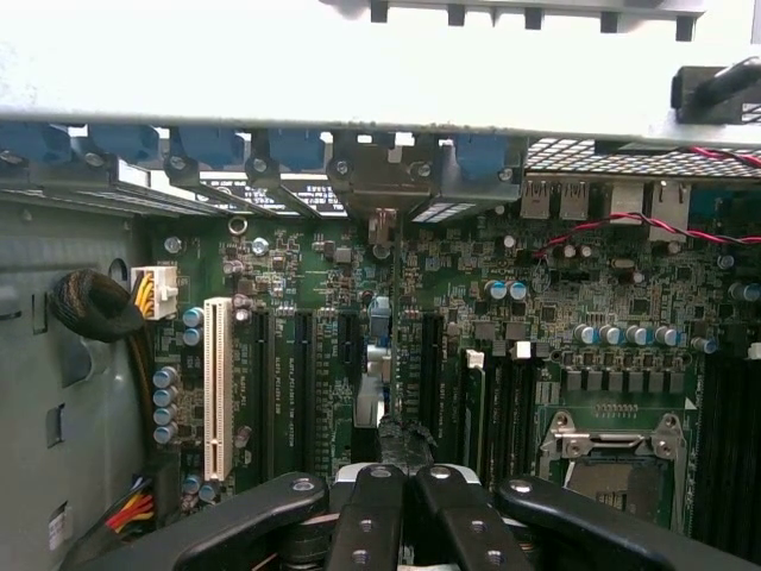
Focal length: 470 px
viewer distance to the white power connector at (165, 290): 21.1 cm
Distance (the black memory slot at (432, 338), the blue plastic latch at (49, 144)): 16.7 cm
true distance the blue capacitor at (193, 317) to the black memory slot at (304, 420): 7.4 cm
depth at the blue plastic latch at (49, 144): 10.5 cm
